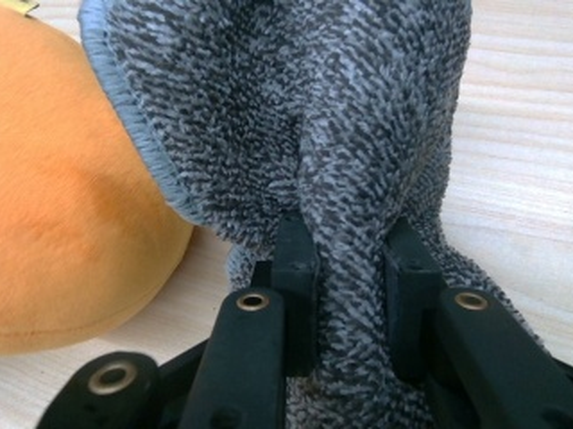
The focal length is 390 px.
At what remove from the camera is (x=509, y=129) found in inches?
7.31

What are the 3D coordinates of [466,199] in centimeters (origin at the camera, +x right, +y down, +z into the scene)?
(8.3, -0.7, 17.6)

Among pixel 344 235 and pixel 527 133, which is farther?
pixel 527 133

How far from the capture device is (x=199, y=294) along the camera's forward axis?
7.16 inches

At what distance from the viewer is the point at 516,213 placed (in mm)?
169

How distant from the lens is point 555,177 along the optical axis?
172 mm

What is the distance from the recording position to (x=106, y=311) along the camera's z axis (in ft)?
0.493

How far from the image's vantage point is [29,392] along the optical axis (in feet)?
0.586

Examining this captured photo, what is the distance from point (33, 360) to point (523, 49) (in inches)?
11.47

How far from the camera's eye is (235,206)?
0.091 metres

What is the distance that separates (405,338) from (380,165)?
1.38 inches

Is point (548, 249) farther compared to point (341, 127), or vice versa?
point (548, 249)

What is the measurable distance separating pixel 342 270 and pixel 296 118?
36 mm

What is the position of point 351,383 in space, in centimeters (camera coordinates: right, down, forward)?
(1.3, 3.3, 7.6)

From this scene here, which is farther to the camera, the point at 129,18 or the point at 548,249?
the point at 548,249

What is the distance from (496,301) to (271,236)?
0.050 meters

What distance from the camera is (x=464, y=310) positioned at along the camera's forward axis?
6.6 centimetres

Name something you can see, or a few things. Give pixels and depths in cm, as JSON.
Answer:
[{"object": "orange toy", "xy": [25, 206], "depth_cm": 12.9}, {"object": "grey cloth", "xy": [321, 108], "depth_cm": 7.9}]
